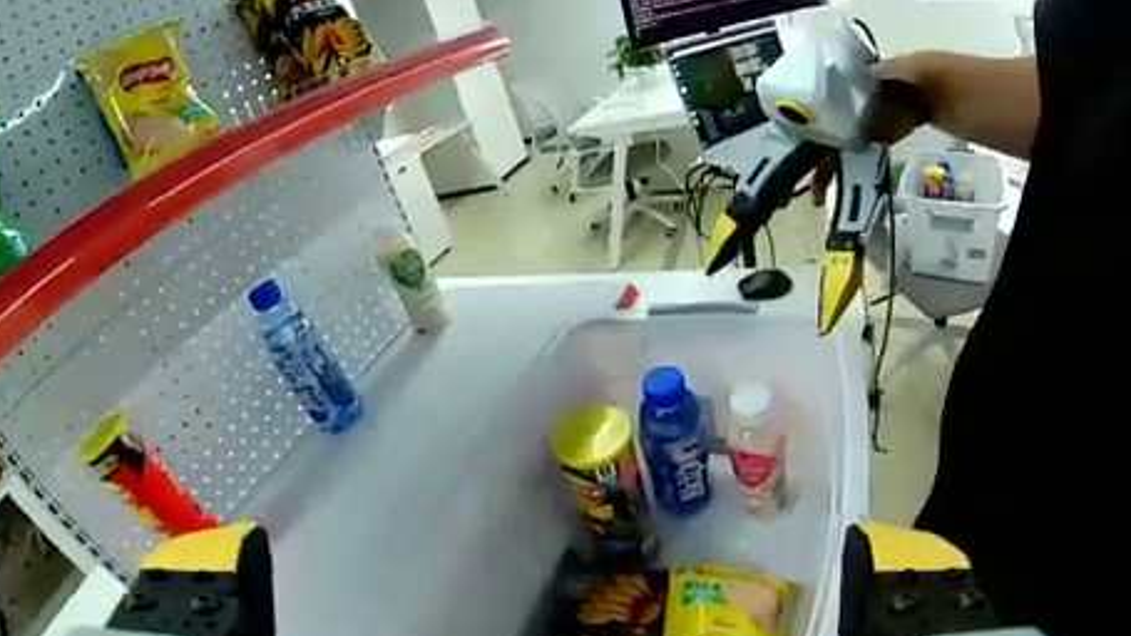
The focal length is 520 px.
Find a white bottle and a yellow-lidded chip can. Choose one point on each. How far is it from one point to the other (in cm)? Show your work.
White bottle: pixel (754, 438), depth ≈ 44.3 cm
Yellow-lidded chip can: pixel (595, 448), depth ≈ 42.1 cm
Offset in the image plane ≈ 15.0 cm
Depth offset = 44.3 − 42.1 = 2.2 cm
Total distance = √(offset in the image plane² + depth offset²) = √(15.0² + 2.2²) = 15.2 cm
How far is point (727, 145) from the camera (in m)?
1.01
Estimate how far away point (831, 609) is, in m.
0.22
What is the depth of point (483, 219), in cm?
395.2
